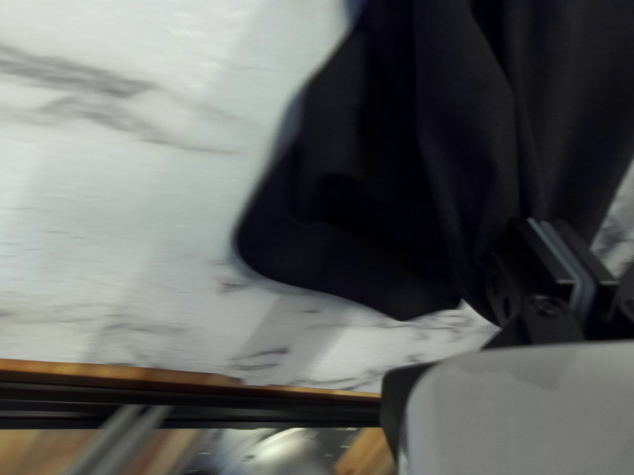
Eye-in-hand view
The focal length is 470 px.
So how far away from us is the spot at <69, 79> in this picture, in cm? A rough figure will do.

approx. 18 cm

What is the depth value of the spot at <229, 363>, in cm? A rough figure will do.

approx. 31 cm

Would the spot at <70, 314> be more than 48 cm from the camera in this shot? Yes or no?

no

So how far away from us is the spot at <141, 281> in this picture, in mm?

approx. 243 mm

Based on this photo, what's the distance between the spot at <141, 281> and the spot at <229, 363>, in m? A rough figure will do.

approx. 0.10 m

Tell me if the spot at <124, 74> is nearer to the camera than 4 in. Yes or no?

no

